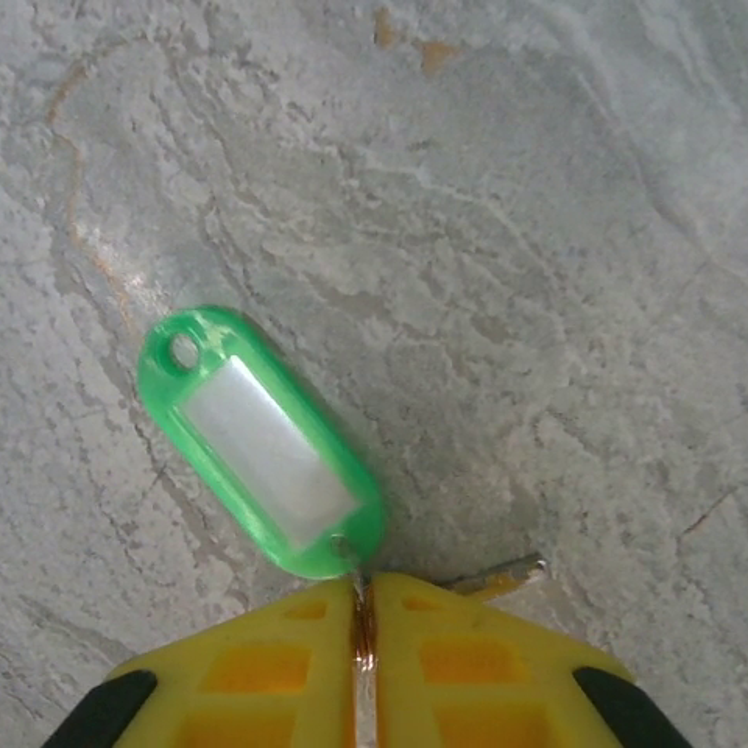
Could you tell me how long the green key is in the real world (centimetres)?
4.9
distance camera the green key
Use centimetres.
9.6
